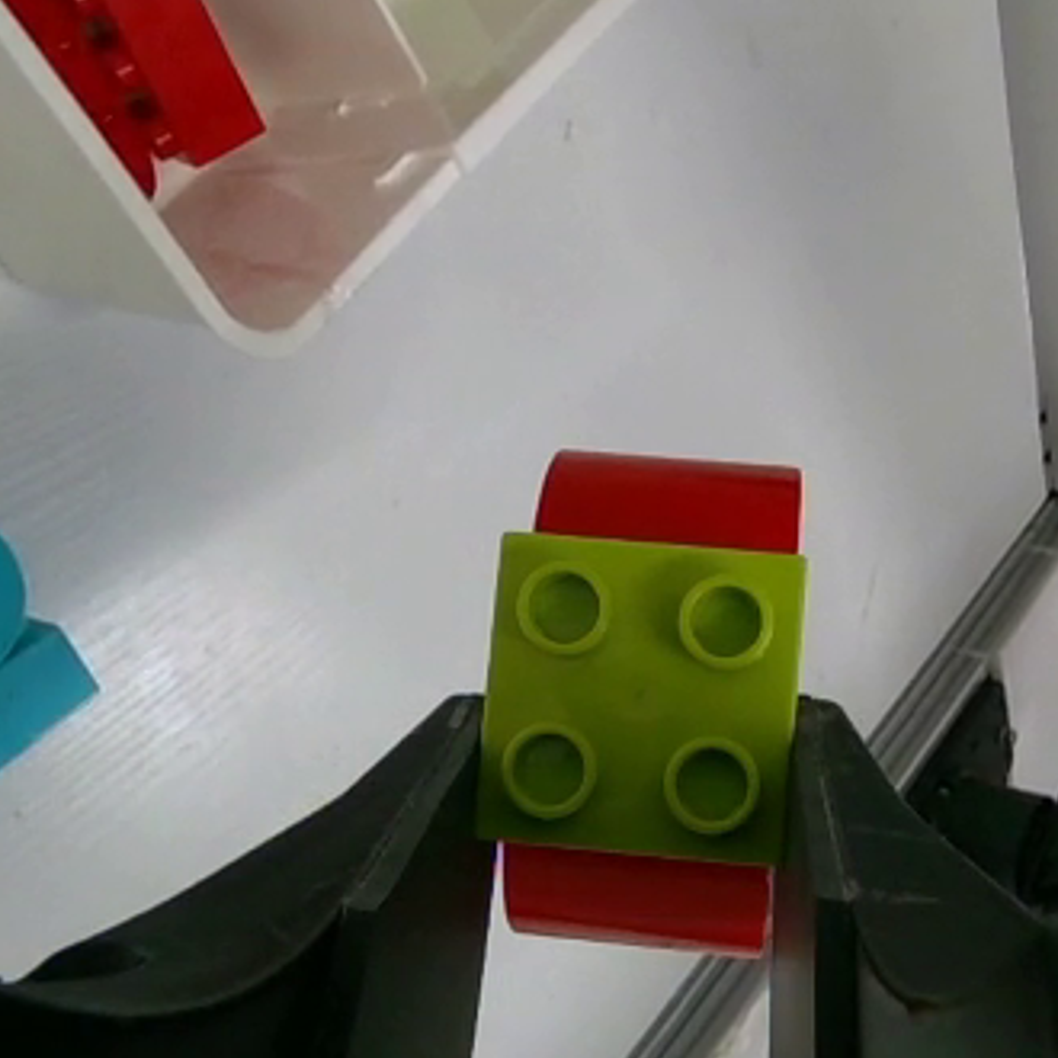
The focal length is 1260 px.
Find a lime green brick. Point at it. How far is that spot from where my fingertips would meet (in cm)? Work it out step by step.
Where the fingertips would meet: at (605, 733), depth ≈ 14.9 cm
Lime green brick: at (646, 658), depth ≈ 12.7 cm
Ahead = object depth - fingertip depth = 12.7 - 14.9 = -2.2 cm
Right of the fingertips ≈ 0.5 cm
Down from the fingertips ≈ -1.0 cm
Total distance = √(ahead² + right² + down²) = √((-2.2)² + 0.5² + (-1.0)²) = 2.5 cm
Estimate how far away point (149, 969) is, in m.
0.07
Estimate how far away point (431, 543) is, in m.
0.40
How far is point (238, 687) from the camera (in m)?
0.35
